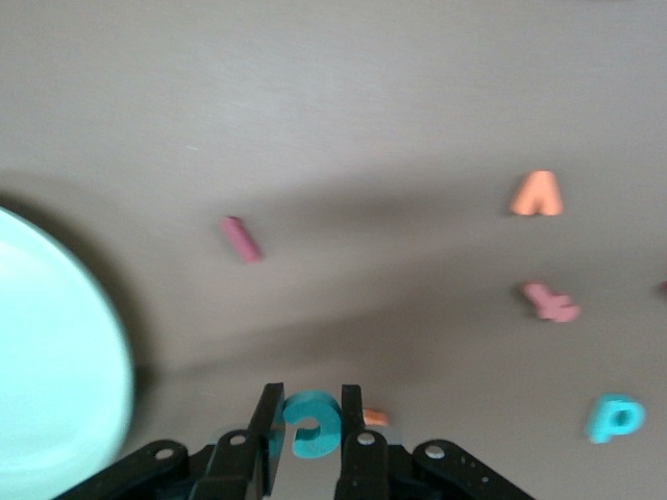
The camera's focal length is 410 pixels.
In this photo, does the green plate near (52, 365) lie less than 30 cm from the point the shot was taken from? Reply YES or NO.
YES
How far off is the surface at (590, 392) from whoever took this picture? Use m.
The camera is 0.249 m from the surface at (590, 392).
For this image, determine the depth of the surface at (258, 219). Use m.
Its depth is about 0.222 m.
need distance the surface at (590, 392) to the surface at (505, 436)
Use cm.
5.9 cm or so.
